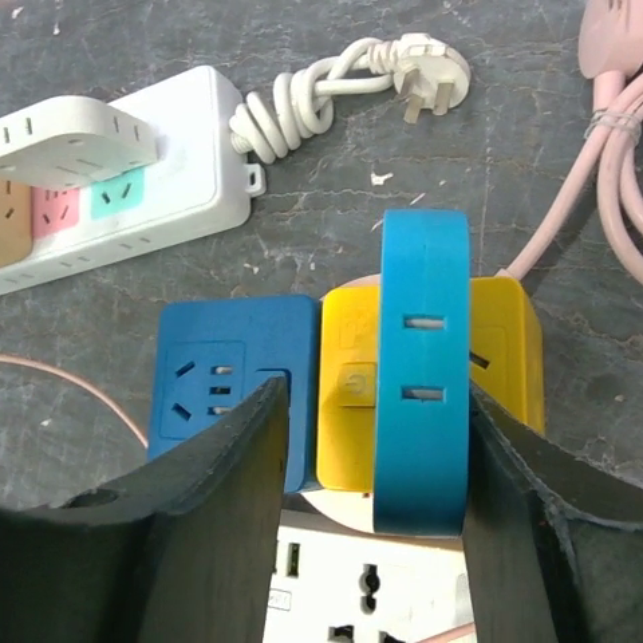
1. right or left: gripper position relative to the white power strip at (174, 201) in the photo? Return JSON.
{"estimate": "right"}
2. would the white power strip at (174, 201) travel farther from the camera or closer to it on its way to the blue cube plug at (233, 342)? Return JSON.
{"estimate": "closer"}
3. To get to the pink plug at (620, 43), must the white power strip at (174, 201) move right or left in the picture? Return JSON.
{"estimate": "right"}
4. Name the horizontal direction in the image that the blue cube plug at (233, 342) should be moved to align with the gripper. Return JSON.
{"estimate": "right"}
